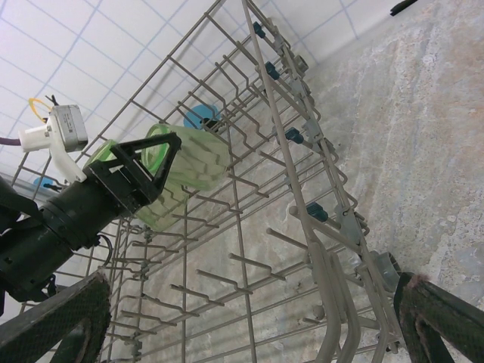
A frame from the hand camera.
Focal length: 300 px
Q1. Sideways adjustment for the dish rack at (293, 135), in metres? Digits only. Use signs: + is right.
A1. 0.037

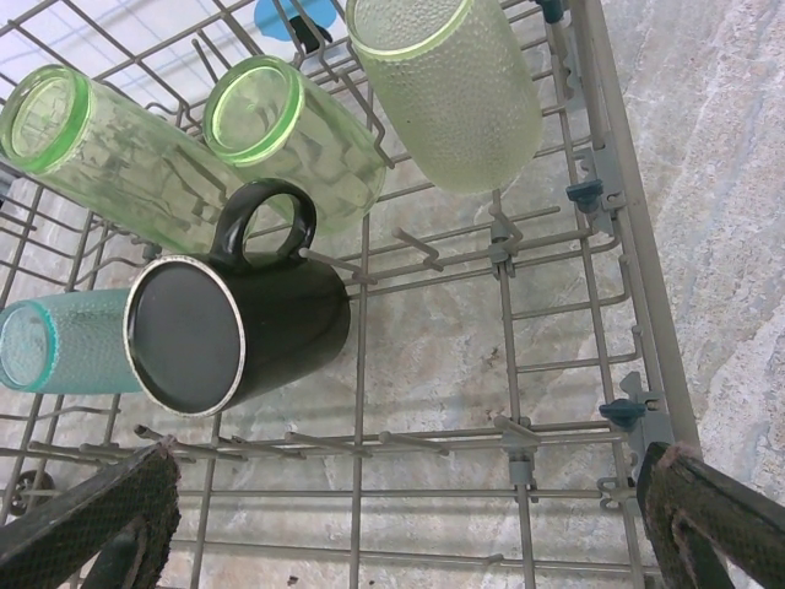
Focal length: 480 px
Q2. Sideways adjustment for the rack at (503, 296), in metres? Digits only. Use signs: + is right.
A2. 0.053

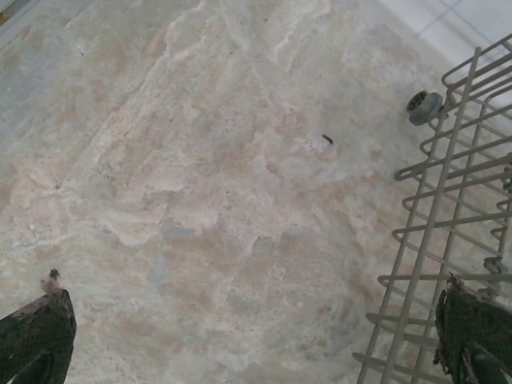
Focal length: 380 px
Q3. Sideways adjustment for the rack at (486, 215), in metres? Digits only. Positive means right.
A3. 0.225

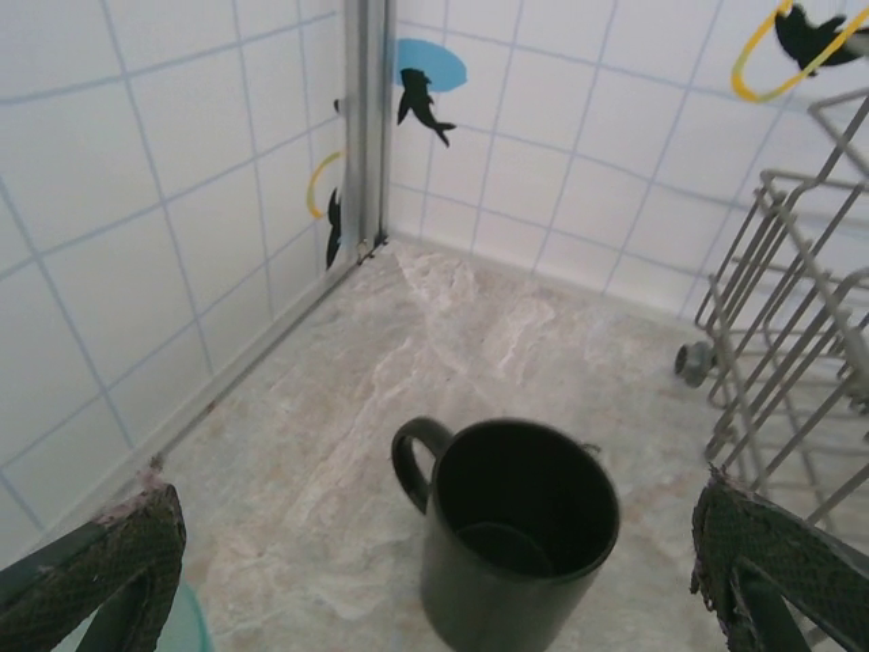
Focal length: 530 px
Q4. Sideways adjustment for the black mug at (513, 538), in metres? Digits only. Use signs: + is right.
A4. 0.045

